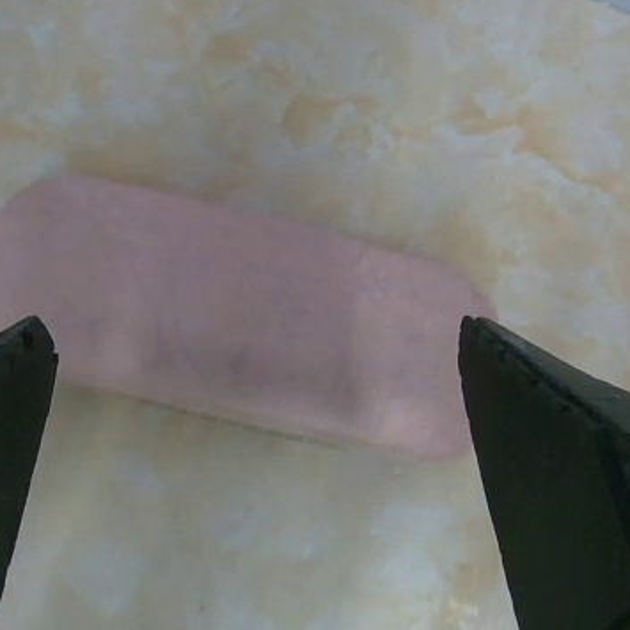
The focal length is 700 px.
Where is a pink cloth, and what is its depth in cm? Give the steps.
Pixel: (275, 325)
Edge pixels: (207, 415), (255, 214)
Apparent size = sqrt((255 - 207)^2 + (415 - 214)^2) = 207 px
True size ≈ 6.5 cm
Distance = focal length * true size / apparent size = 700 * 6.5 / 207 = 22.0 cm
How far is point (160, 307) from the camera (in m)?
0.215
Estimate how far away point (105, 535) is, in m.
0.212
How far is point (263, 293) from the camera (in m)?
0.219
